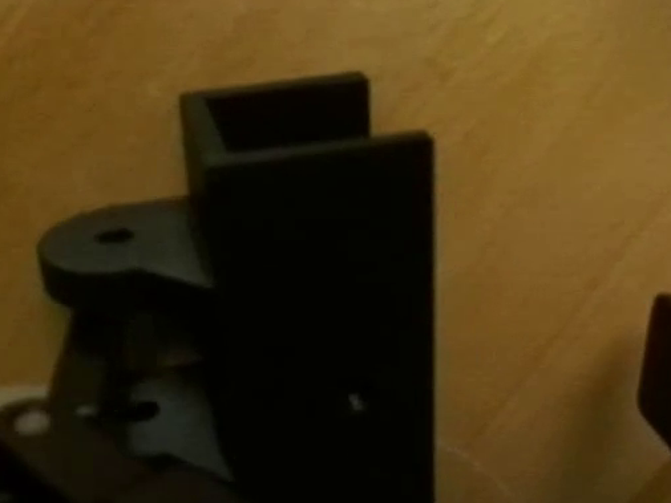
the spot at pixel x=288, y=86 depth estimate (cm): 14.5
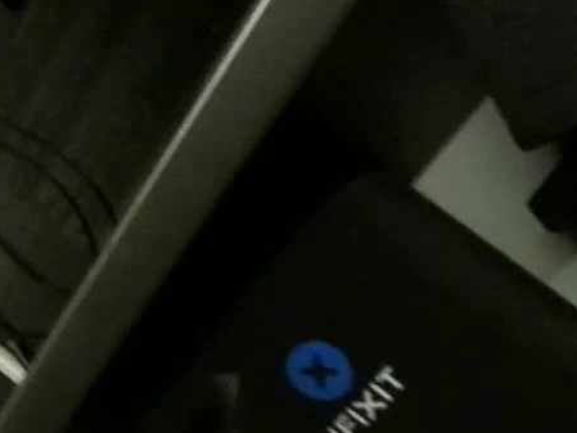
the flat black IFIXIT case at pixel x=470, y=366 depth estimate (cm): 28.3
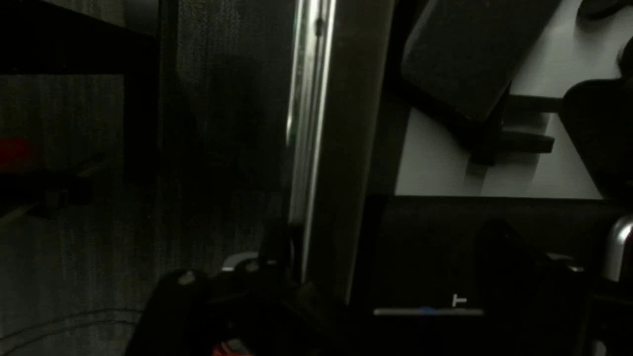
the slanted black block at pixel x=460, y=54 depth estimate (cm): 16.9
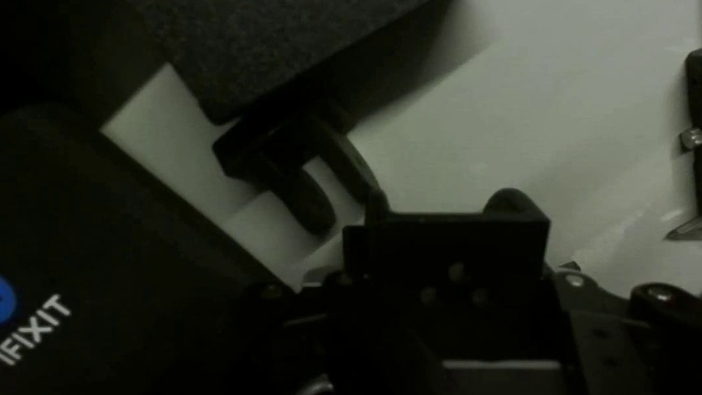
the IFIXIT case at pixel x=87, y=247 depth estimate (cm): 15.1
